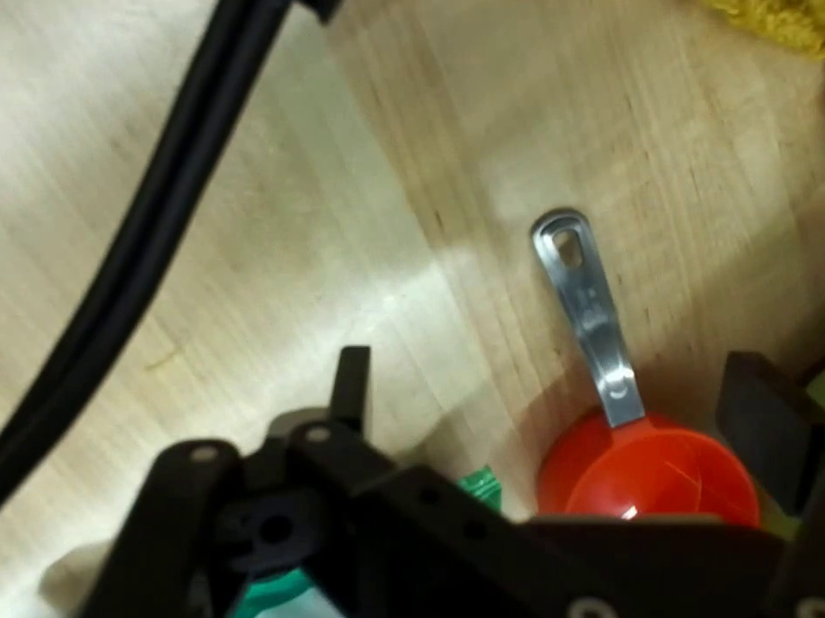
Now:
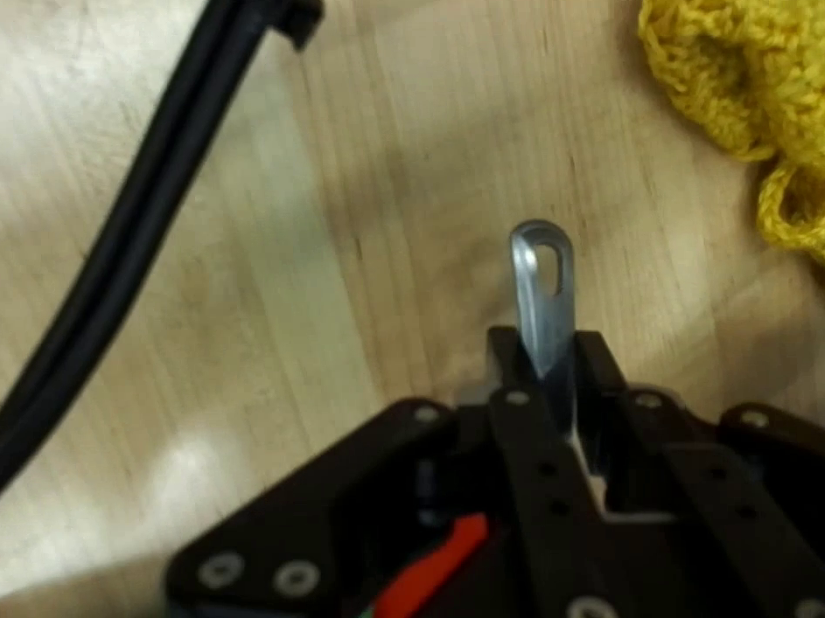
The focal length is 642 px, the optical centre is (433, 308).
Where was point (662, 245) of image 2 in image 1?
[731, 156]
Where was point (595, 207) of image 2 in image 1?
[656, 137]
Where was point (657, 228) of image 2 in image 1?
[724, 142]
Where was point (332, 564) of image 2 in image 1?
on the gripper
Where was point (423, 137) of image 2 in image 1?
[482, 113]
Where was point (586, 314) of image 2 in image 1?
[652, 236]
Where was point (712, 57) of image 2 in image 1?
out of view
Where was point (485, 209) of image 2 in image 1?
[547, 162]
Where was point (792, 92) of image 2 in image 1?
out of view
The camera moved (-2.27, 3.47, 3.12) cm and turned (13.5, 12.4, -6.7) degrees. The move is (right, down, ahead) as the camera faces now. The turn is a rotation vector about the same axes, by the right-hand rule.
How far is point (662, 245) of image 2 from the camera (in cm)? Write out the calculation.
Match in image 1: (731, 156)
Lens distortion: small
With the camera's turn undone = (731, 156) rotated by (-13.5, -12.4, 6.7) degrees = (576, 340)
Parallax in y = 340 - 245 = 95 px
Pixels from centre = 340 - 308 = 32 px
Depth = (focal length * move down - pixels from centre * move ahead) / parallax = (642 * 3.47 - 32 * 3.12) / 95 = (2227.74 - 99.84) / 95 = 2127.9 / 95 = 22.4 cm
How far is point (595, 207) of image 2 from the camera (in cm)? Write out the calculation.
Match in image 1: (656, 137)
Lens distortion: small
With the camera's turn undone = (656, 137) rotated by (-13.5, -12.4, 6.7) degrees = (513, 314)
Parallax in y = 314 - 207 = 107 px
Pixels from centre = 314 - 308 = 6 px
Depth = (focal length * move down - pixels from centre * move ahead) / parallax = (642 * 3.47 - 6 * 3.12) / 107 = (2227.74 - 18.72) / 107 = 2209.02 / 107 = 20.6 cm
